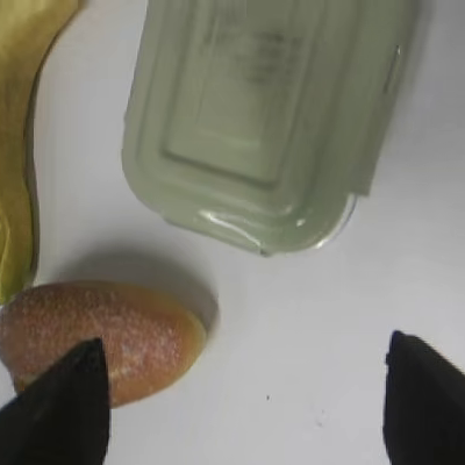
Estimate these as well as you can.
### Forward gap along the tool axis between gripper tips and the banana at x=8, y=35 in inches? Tell me briefly.
8.4 in forward.

### The banana at x=8, y=35 left of the gripper? Return a boolean.
true

